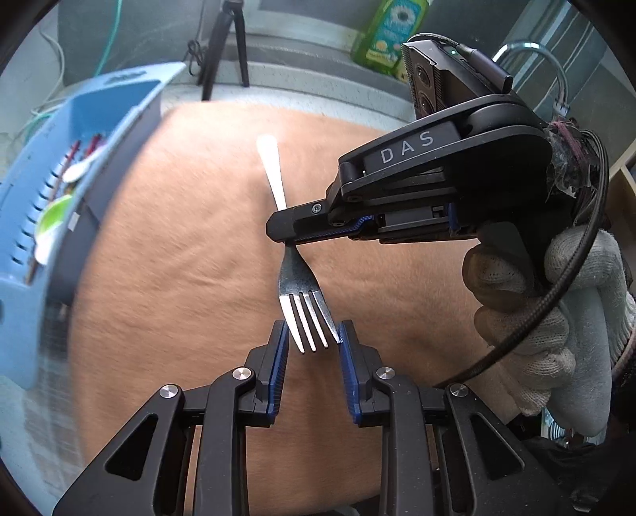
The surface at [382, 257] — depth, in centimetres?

Along the camera's viewing axis, the surface at [382, 257] is 24.5 cm out.

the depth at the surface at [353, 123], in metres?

The range from the camera to the surface at [353, 123] is 0.329 m.

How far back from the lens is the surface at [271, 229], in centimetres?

The camera is separated from the surface at [271, 229] by 15.5 cm.

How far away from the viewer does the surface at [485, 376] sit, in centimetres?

Measured from the camera, the surface at [485, 376] is 22.9 cm away.

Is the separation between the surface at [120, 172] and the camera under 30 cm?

yes

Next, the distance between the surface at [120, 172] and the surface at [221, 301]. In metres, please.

In the real scene, the surface at [120, 172] and the surface at [221, 301] are separated by 0.168 m, point to point.

